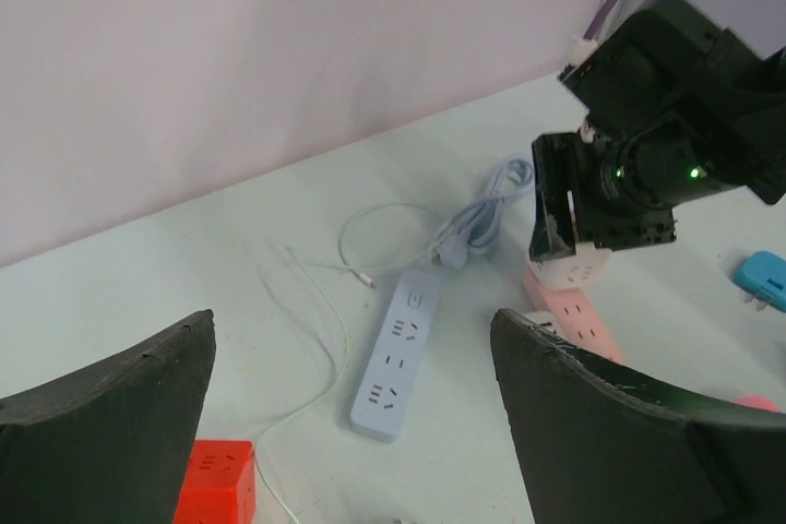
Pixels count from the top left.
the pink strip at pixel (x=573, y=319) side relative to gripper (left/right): right
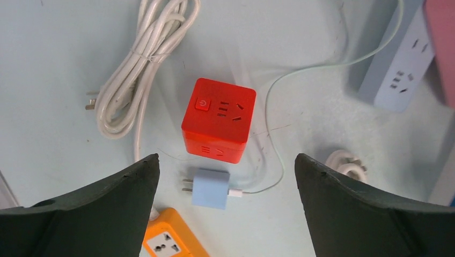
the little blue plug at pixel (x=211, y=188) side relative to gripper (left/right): left
